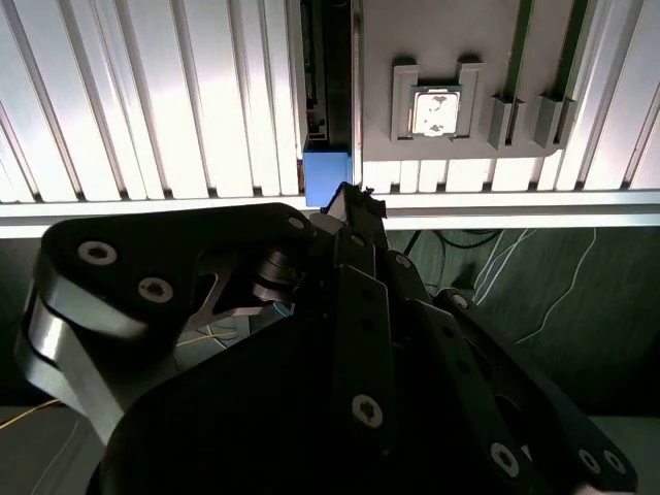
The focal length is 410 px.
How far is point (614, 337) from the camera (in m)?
1.561
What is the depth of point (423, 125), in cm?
30.4
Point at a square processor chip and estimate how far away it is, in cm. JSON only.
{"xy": [436, 103], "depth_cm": 29.6}
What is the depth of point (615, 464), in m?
0.083
